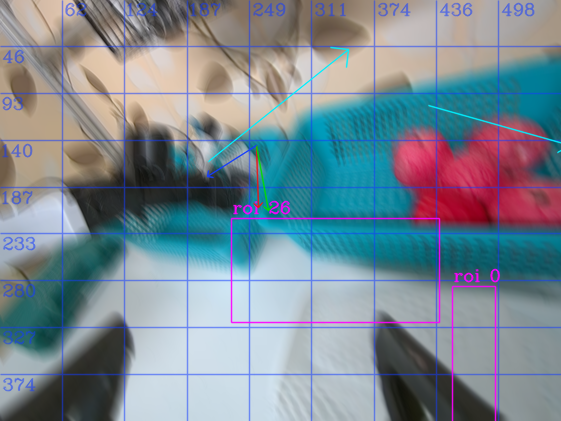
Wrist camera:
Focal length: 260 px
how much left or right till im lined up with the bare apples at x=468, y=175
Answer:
Right 25.3 cm
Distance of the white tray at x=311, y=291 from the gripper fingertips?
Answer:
21.3 cm
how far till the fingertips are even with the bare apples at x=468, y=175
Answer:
21.0 cm
